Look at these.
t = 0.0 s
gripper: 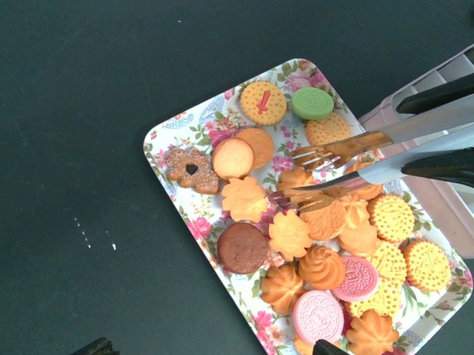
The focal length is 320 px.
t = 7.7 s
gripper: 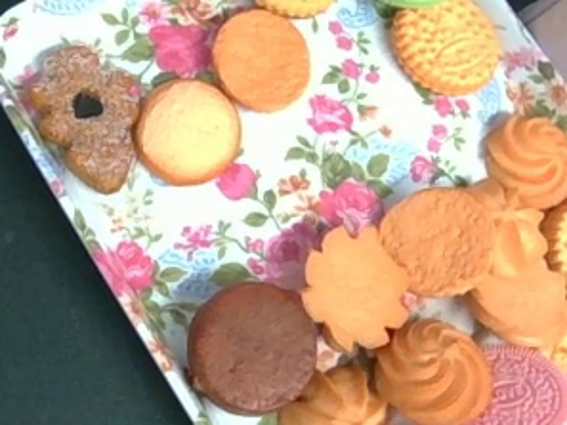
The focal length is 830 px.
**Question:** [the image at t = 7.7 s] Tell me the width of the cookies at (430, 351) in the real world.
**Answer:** 37 mm

